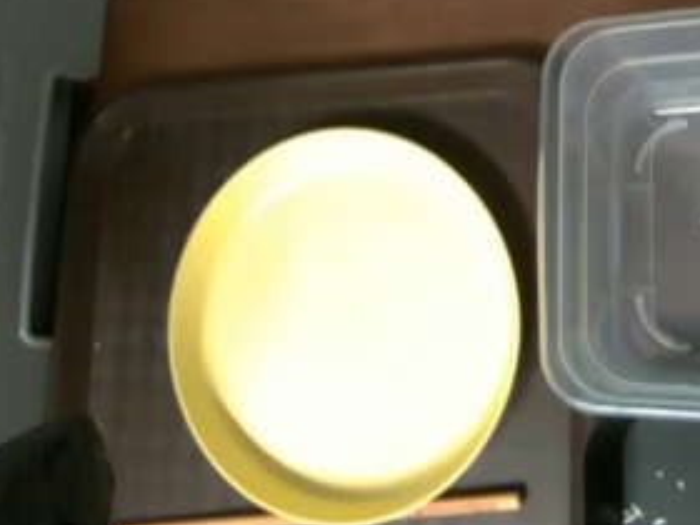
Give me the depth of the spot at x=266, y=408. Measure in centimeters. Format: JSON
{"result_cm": 43.2}
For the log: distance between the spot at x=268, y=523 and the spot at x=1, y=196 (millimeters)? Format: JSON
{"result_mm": 217}
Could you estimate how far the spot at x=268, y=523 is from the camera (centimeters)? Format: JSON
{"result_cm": 42.6}
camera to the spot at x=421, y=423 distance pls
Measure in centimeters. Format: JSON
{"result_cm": 39.1}
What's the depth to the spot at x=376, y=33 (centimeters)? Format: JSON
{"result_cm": 41.9}
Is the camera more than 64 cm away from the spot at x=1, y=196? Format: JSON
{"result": false}
